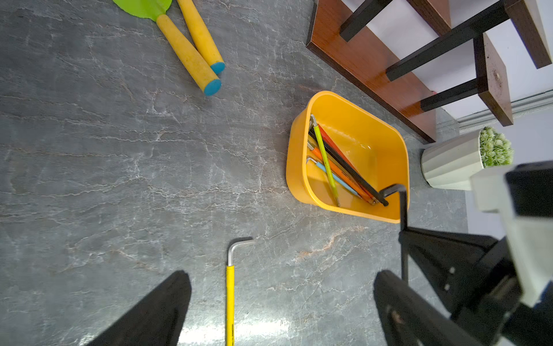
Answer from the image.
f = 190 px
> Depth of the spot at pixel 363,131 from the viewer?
About 370 millimetres
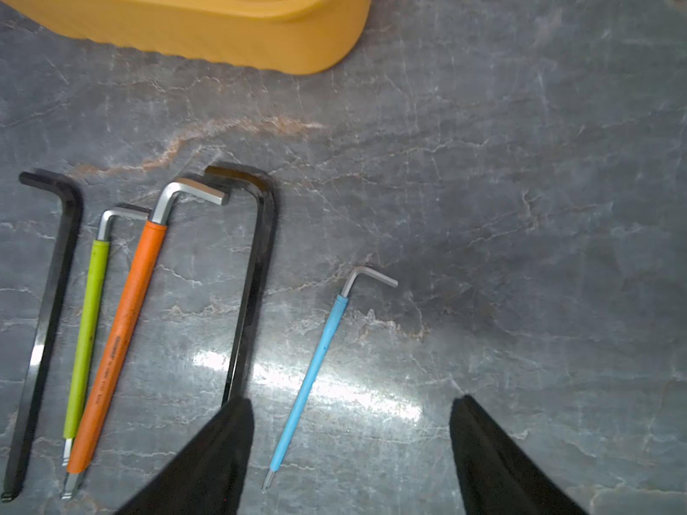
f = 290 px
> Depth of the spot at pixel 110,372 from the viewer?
About 182 millimetres
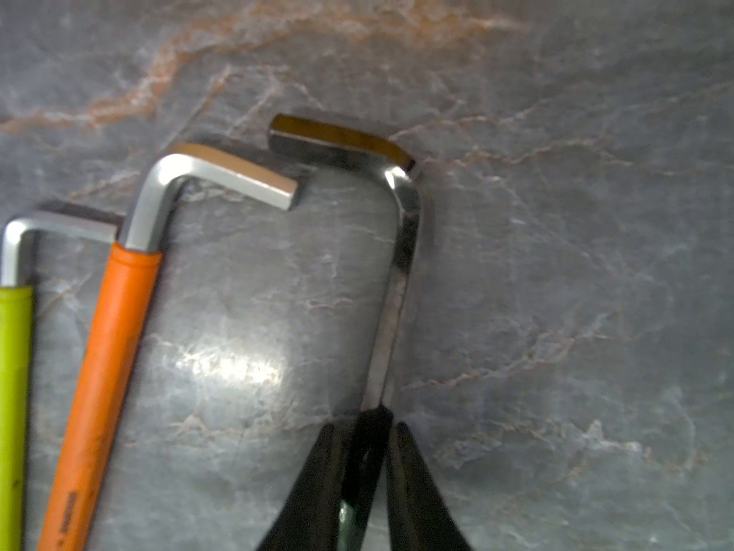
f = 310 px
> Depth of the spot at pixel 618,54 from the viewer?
About 85 millimetres
